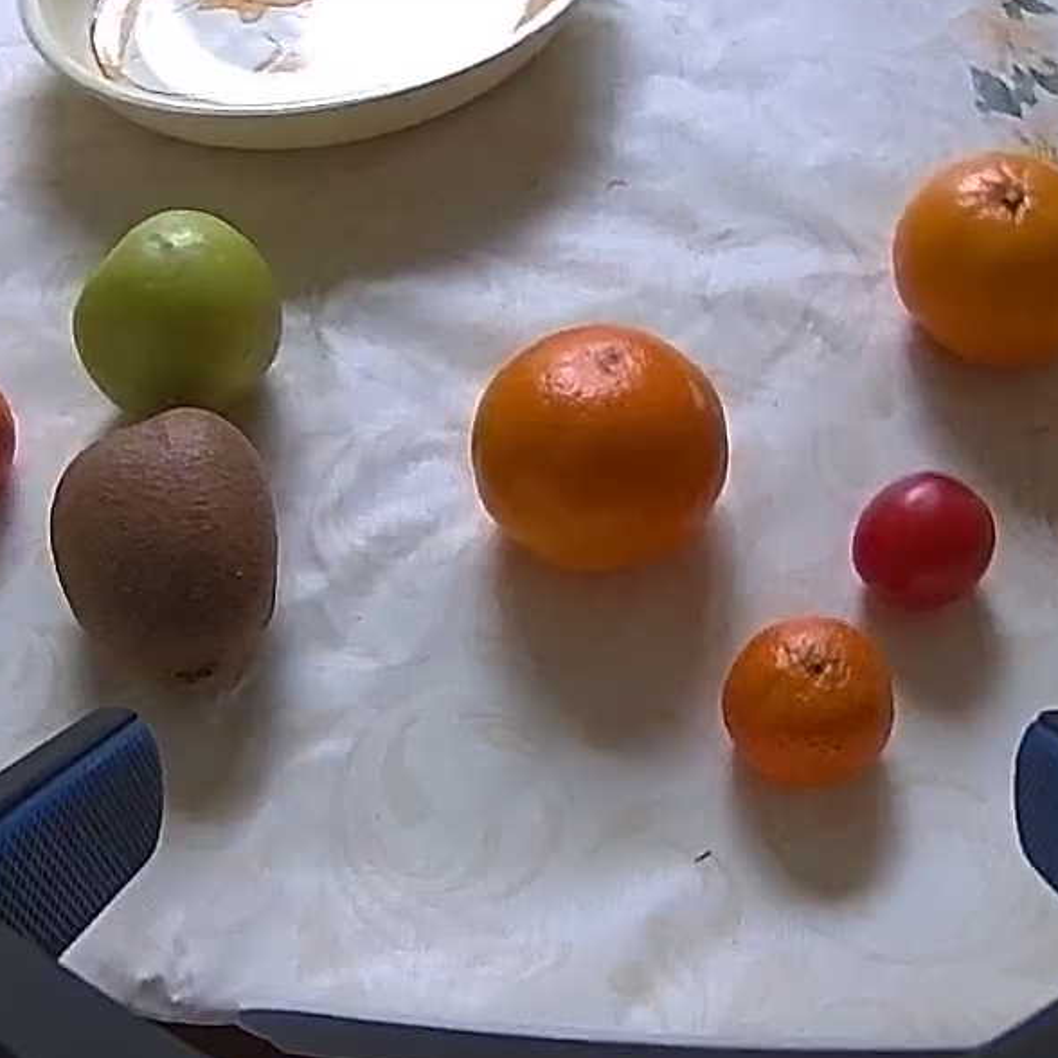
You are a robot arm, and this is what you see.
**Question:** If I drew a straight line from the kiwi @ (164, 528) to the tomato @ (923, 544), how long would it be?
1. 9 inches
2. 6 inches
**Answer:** 2

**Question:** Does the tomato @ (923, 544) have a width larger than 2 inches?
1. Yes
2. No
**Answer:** 2

